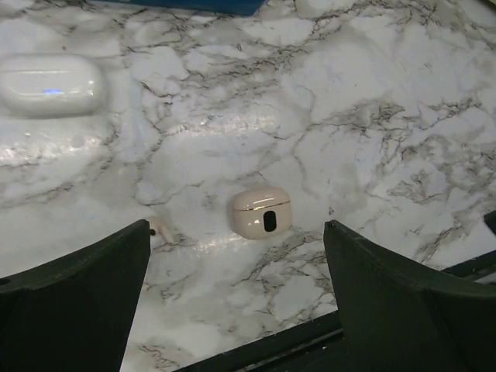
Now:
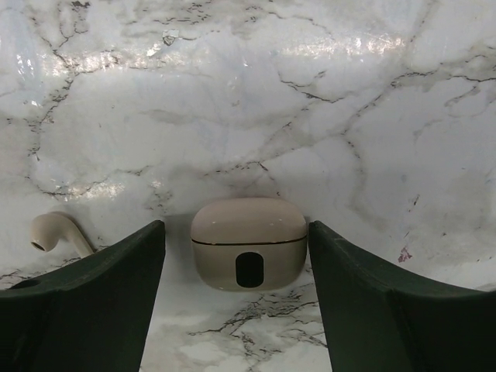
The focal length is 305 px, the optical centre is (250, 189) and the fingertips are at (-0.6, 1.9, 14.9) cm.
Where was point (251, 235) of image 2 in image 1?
[267, 203]
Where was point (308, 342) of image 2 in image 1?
[297, 275]
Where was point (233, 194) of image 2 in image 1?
[247, 189]
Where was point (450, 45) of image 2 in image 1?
[324, 112]
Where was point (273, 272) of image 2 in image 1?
[280, 221]
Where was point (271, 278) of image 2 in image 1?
[280, 225]
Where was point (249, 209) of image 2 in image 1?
[262, 192]
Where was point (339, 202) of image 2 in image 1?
[297, 187]
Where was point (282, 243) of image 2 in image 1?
[281, 204]
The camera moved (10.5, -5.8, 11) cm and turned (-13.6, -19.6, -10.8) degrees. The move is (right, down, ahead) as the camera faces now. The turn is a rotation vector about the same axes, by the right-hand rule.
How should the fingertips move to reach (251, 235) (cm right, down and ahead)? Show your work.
In image 1: (267, 203)
Lens distortion: small
With the camera's turn undone = (267, 203) rotated by (13.6, 19.6, 10.8) degrees = (383, 142)
Disparity in x = 383 − 251 = 132 px
Pixels from centre = 383 − 250 = 133 px
Depth = (focal length × move right − pixels from centre × move ahead) ÷ disparity = (305 × 10.5 − 133 × 11) ÷ 132 = (3202.5 − 1463) ÷ 132 = 1739.5 ÷ 132 = 13.2 cm
Right of the camera = (x − centre x) × depth ÷ focal length = (251 − 250) × 13.2 ÷ 305 = 0.0 cm
Down from the camera = (y − centre y) × depth ÷ focal length = (235 − 189) × 13.2 ÷ 305 = 2.0 cm
Offset = (right, down, depth) − fingertips = (0.0, 2.0, 13.2) − (-0.6, 1.9, 14.9) = (0.6, 0.1, -1.7) cm
Between the fingers? maybe
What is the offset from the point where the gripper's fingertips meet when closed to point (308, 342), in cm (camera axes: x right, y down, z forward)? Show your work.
In image 1: (297, 275)
Lens distortion: small
With the camera's turn undone = (297, 275) rotated by (13.6, 19.6, 10.8) degrees = (397, 223)
Disparity in y = 223 − 342 = -119 px
Pixels from centre = 223 − 189 = 34 px
Depth = (focal length × move down − pixels from centre × move ahead) ÷ disparity = (305 × (-5.8) − 34 × 11) ÷ (-119) = (-1769 − 374) ÷ (-119) = -2143 ÷ (-119) = 18.0 cm
Right of the camera = (x − centre x) × depth ÷ focal length = (308 − 250) × 18.0 ÷ 305 = 3.4 cm
Down from the camera = (y − centre y) × depth ÷ focal length = (342 − 189) × 18.0 ÷ 305 = 9.0 cm
Offset = (right, down, depth) − fingertips = (3.4, 9.0, 18.0) − (-0.6, 1.9, 14.9) = (4.0, 7.1, 3.1) cm
Between the fingers? no
